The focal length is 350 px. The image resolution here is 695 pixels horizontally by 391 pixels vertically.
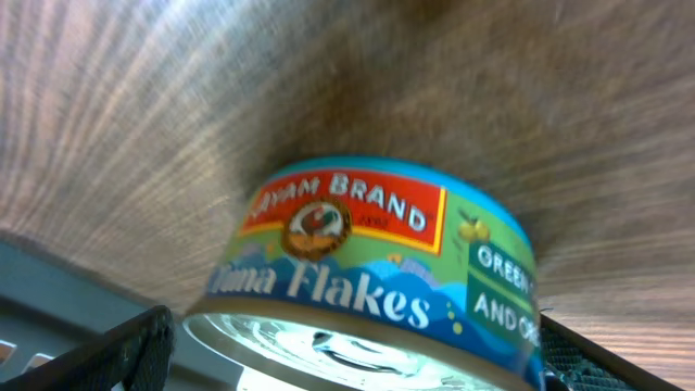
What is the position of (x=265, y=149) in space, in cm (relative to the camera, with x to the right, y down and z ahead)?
(-1.7, -1.0, 7.5)

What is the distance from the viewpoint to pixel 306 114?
0.064m

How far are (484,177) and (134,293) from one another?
236 millimetres

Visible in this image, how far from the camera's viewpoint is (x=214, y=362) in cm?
27.3

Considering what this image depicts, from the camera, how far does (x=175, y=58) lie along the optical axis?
2.42 inches

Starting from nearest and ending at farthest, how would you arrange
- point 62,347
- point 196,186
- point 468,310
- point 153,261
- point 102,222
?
point 468,310
point 196,186
point 102,222
point 153,261
point 62,347

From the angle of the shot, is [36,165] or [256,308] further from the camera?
[36,165]

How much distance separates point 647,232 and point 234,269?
77 millimetres

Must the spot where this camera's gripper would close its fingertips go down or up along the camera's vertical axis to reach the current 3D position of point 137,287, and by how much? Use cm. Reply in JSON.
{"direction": "down", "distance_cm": 2.0}

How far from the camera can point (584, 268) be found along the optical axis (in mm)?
78

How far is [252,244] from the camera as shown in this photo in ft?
0.220

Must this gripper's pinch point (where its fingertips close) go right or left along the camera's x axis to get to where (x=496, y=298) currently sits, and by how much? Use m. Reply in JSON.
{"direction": "right", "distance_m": 0.026}

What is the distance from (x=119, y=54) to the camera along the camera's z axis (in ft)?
0.211

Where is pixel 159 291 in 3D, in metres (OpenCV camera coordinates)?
(-0.106, 0.056, 0.201)

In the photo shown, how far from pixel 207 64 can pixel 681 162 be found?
76 millimetres

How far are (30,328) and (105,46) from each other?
0.217 m

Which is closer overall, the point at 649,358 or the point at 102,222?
the point at 649,358

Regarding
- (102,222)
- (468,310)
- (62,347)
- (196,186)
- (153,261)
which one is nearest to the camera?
(468,310)

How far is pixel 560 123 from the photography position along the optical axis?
0.052 m

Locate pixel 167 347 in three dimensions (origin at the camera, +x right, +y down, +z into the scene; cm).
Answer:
(-4.5, 3.9, 8.9)

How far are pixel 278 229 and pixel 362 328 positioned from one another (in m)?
0.024

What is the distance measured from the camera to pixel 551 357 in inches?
3.05

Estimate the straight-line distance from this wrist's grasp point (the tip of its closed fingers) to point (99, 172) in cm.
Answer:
8.4

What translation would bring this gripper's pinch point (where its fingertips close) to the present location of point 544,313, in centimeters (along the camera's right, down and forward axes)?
(5.7, -0.1, 0.4)

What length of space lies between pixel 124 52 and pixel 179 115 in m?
0.015

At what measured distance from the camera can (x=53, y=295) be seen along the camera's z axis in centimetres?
21.4

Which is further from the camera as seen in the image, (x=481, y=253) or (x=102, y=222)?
(x=102, y=222)
